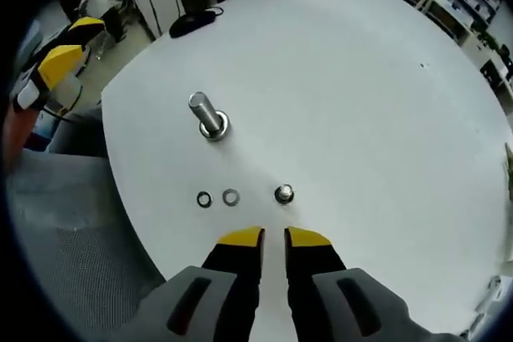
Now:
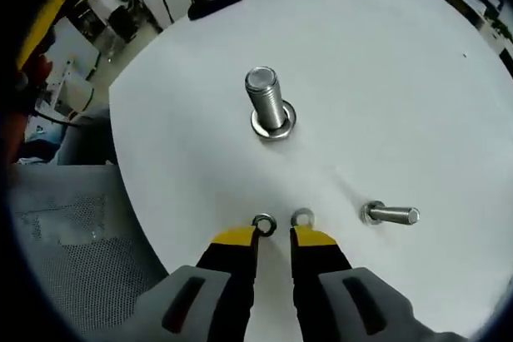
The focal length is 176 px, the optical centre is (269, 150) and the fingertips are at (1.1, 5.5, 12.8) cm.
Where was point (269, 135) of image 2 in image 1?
[210, 135]
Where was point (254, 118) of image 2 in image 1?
[201, 123]
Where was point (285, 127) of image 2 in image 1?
[221, 130]
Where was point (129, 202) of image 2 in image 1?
[117, 193]
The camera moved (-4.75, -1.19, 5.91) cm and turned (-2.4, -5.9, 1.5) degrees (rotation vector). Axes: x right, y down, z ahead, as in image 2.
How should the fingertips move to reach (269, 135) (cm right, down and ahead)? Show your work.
In image 1: (210, 135)
Lens distortion: too large to triangulate
Estimated depth ≈ 13.8 cm
Right of the camera = (x − centre x) × depth / focal length = (269 − 269) × 13.8 / 176 = 0.0 cm
Down from the camera = (y − centre y) × depth / focal length = (135 − 150) × 13.8 / 176 = -1.2 cm
Offset = (right, down, depth) − fingertips = (0.0, -1.2, 13.8) − (1.1, 5.5, 12.8) = (-1.1, -6.7, 1.0) cm
Is that point where the fingertips would close? no
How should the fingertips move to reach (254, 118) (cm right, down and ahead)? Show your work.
In image 1: (201, 123)
Lens distortion: too large to triangulate
Estimated depth ≈ 14.2 cm
Right of the camera = (x − centre x) × depth / focal length = (254 − 269) × 14.2 / 176 = -1.2 cm
Down from the camera = (y − centre y) × depth / focal length = (118 − 150) × 14.2 / 176 = -2.6 cm
Offset = (right, down, depth) − fingertips = (-1.2, -2.6, 14.2) − (1.1, 5.5, 12.8) = (-2.3, -8.1, 1.4) cm
Is that point where the fingertips would close? no
